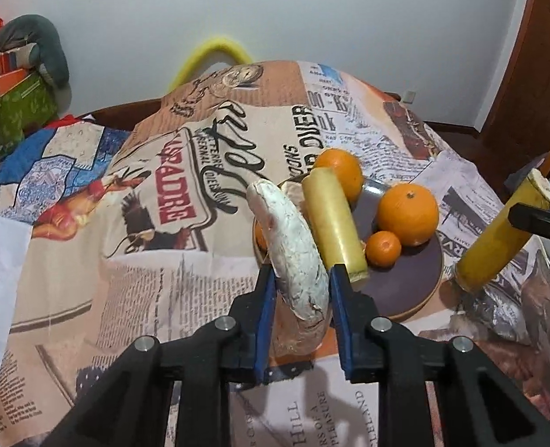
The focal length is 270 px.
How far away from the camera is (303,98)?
49.3 cm

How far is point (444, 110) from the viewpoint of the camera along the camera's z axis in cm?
166.4

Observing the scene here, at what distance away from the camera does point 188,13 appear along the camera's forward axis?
97.6 cm

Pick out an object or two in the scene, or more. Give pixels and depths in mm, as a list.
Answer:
- pale peeled fruit wedge (291, 255): 108 mm
- plate (419, 294): 211 mm

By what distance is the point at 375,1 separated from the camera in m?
1.03

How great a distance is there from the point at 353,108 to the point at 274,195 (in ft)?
1.64

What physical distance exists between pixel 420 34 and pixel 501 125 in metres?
1.04

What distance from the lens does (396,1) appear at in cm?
102.2

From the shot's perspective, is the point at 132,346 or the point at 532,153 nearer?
the point at 132,346

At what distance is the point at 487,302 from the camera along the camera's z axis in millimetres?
208

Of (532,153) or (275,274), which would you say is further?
(532,153)

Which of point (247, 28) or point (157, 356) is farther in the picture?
point (247, 28)

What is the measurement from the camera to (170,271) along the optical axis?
0.705ft

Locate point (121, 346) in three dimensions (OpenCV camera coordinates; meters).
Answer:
(-0.119, 0.095, 0.168)

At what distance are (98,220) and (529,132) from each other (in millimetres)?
2346

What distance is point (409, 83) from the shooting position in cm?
146.5

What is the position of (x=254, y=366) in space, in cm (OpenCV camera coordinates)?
(-0.7, 4.0, 6.9)

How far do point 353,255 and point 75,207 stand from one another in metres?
0.32
